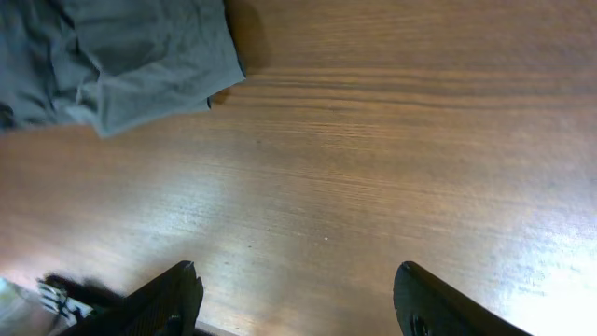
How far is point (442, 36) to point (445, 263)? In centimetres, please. The vector from point (442, 36) to point (445, 263) has a length of 18.9 cm.
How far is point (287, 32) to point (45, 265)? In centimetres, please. The vector from point (287, 32) to point (45, 265) has a length of 64.6 cm.
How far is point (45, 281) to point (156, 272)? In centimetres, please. The vector from point (45, 281) to point (156, 272) has a length of 31.2 cm.
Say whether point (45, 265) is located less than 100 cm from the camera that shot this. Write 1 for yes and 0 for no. 1
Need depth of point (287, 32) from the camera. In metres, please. Along the camera's viewing axis, point (287, 32) is 0.279 m out.
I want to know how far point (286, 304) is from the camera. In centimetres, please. In this image, the depth of point (286, 304) is roughly 35.0 cm.
